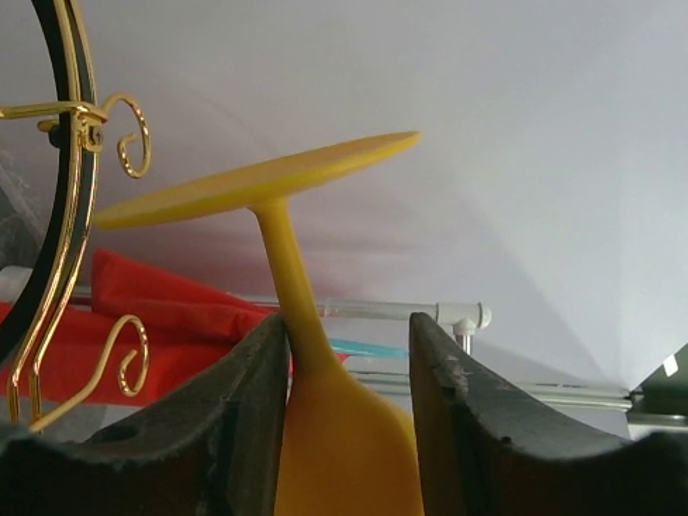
Comparing how far the point at (493, 435) and the point at (356, 270) are from the camera, the nearer is the point at (493, 435).
The camera sees the point at (107, 398) at a depth of 19.0 inches.
From where the picture was taken, the point at (241, 329) is about 18.7 inches away.
Going straight from the point at (493, 435) to the point at (71, 4) covers 8.9 inches.
The camera's distance to the point at (251, 215) is greater than its distance to the point at (258, 193) by 20.7 inches.
The depth at the point at (71, 4) is 8.4 inches.
